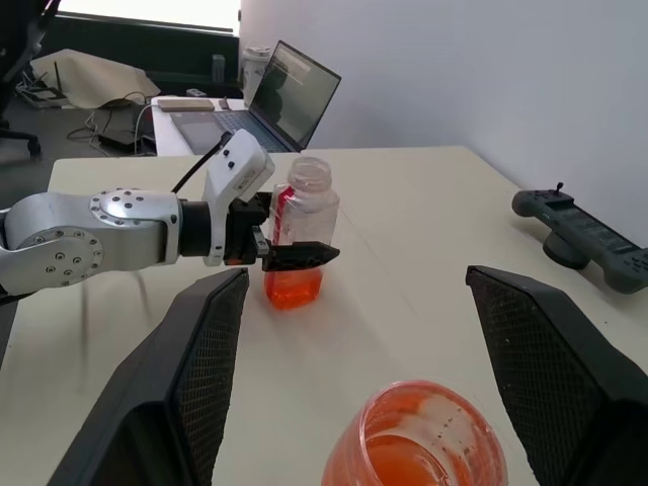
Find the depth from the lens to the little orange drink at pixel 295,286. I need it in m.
~0.40m
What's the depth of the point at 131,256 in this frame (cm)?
~31cm
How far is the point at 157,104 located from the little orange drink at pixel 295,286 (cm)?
~89cm
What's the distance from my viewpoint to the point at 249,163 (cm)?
~30cm
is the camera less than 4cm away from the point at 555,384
nope
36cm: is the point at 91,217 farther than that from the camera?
nope
